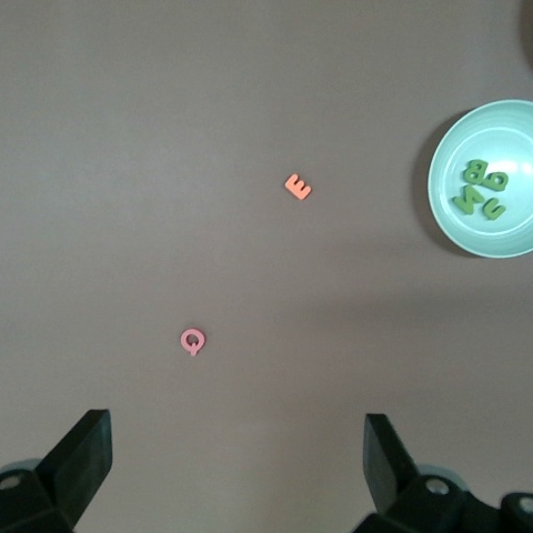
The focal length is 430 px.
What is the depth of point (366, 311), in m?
0.603
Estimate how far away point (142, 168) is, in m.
0.576
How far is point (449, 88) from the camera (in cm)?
55.6
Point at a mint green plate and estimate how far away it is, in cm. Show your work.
Position in the image: (522, 141)
Opposite edges: (506, 100), (506, 257)
Size in pixels = 257 - 100 = 157 px
Physical size ~ 19.8 cm
Depth = focal length * physical size / size in pixels = 430 * 19.8 / 157 = 54.2 cm
